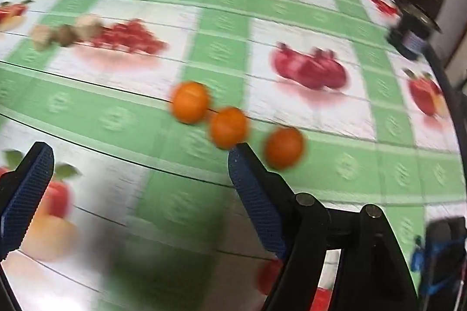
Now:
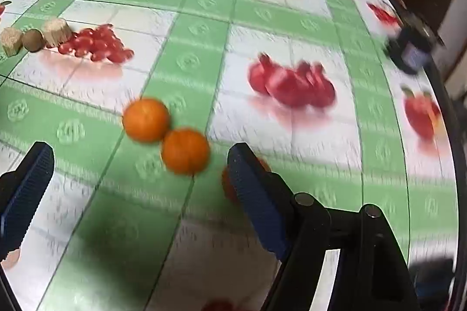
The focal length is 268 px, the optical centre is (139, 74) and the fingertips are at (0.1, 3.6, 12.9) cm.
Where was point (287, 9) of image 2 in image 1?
[297, 3]
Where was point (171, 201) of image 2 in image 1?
[222, 175]
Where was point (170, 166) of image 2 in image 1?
[218, 143]
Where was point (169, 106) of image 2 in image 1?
[207, 90]
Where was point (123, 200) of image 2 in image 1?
[178, 178]
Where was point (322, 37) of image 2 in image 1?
[332, 27]
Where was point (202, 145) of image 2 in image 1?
[242, 123]
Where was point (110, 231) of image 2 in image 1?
[168, 206]
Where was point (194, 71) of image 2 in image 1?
[224, 59]
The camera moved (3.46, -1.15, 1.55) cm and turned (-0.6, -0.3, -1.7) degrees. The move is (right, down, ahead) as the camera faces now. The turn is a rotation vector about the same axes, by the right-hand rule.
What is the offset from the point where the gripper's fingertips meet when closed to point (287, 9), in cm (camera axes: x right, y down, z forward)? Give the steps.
Match in image 1: (297, 3)
Lens distortion: too large to triangulate
Estimated depth ≈ 28.9 cm
Right of the camera ≈ 18.3 cm
Down from the camera ≈ -8.0 cm
From the fingertips = (right, down, depth) - fingertips = (18.3, -8.0, 28.9) - (0.1, 3.6, 12.9) = (18.2, -11.6, 16.0) cm
Would closing now pinch that exact spot? no
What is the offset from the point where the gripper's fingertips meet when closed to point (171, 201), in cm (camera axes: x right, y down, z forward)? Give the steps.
Match in image 1: (222, 175)
Lens distortion: too large to triangulate
Estimated depth ≈ 15.6 cm
Right of the camera ≈ 2.0 cm
Down from the camera ≈ 8.1 cm
From the fingertips = (right, down, depth) - fingertips = (2.0, 8.1, 15.6) - (0.1, 3.6, 12.9) = (1.9, 4.5, 2.7) cm
Would closing now pinch that exact spot? no
